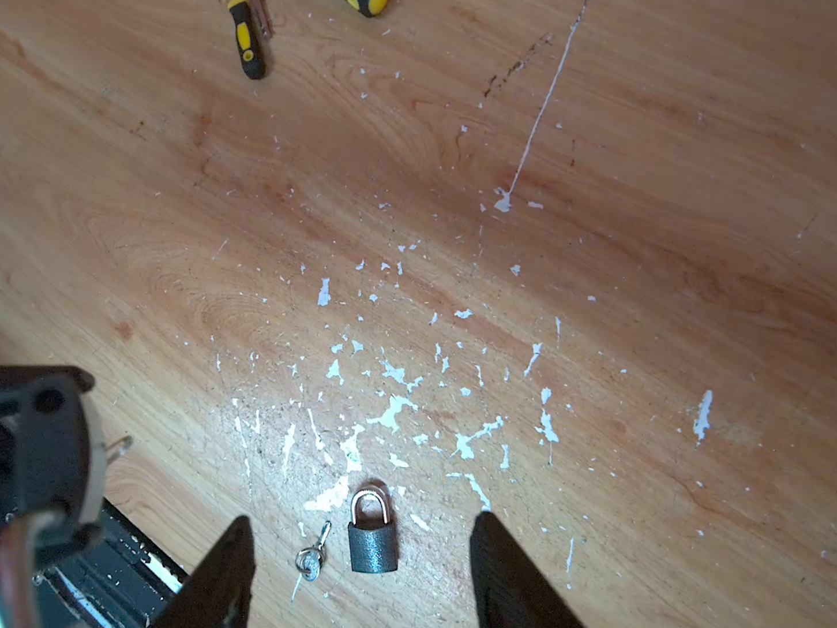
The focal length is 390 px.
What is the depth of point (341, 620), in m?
0.276
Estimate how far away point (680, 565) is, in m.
0.237
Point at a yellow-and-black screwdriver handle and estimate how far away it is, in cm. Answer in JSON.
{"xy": [248, 47], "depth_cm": 29.9}
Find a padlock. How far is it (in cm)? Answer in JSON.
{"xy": [372, 538], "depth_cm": 26.2}
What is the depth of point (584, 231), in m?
0.258
